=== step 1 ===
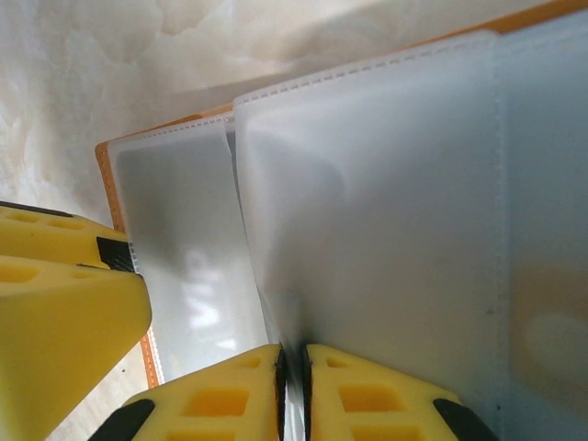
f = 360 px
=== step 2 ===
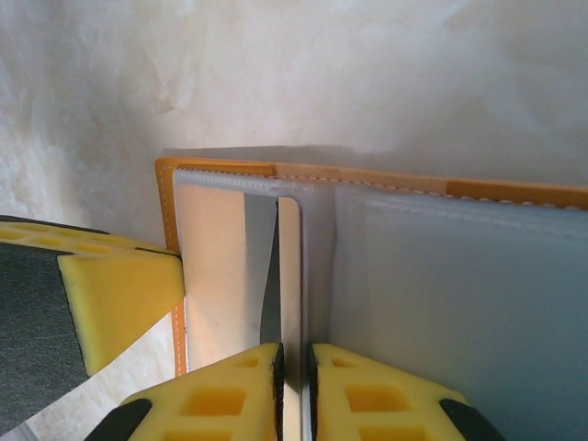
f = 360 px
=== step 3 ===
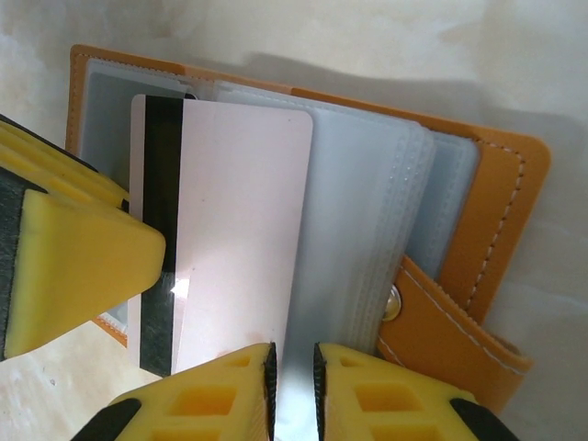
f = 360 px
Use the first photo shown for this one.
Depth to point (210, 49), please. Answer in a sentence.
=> The distance between the lens and point (210, 49) is 9.5 cm.
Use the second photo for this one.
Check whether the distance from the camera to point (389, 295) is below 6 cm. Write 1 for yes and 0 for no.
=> 0
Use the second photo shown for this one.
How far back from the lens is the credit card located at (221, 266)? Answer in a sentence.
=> The credit card located at (221, 266) has a depth from the camera of 11.0 cm.
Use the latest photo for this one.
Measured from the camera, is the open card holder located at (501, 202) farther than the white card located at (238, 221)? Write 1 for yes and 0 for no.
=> 0
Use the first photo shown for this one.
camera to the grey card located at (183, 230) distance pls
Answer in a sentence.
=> The distance from the camera to the grey card located at (183, 230) is 10.2 cm.
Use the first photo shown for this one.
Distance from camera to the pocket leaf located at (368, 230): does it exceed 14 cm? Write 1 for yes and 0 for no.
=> 0
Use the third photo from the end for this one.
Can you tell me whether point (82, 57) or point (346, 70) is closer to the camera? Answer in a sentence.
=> Between point (346, 70) and point (82, 57), the nearer to the camera turns out to be point (346, 70).
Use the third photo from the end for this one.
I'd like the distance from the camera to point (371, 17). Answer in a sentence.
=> The distance from the camera to point (371, 17) is 6.8 cm.
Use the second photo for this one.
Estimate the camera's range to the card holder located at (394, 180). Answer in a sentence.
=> The photo places the card holder located at (394, 180) at a depth of 7.6 cm.
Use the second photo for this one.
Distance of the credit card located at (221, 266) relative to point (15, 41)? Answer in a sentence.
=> The direct distance between point (15, 41) and the credit card located at (221, 266) works out to 18.6 cm.
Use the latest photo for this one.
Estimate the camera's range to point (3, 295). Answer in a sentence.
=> The depth at point (3, 295) is 7.1 cm.
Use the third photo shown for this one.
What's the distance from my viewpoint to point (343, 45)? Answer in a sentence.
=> In camera coordinates, point (343, 45) has a depth of 9.0 cm.
